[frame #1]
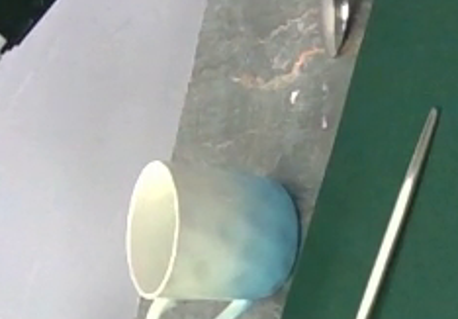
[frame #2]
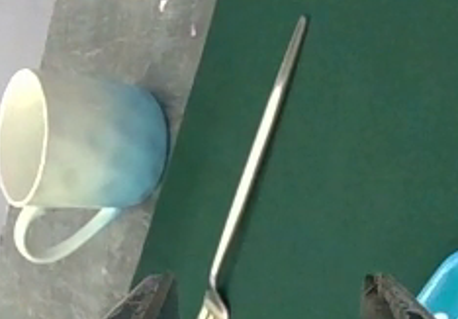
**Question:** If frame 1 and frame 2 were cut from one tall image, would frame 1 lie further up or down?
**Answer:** Up.

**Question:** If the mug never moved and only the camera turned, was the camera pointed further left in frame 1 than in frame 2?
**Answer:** Yes.

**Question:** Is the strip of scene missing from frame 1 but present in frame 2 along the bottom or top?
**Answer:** Bottom.

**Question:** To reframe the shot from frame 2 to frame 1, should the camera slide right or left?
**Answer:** Left.

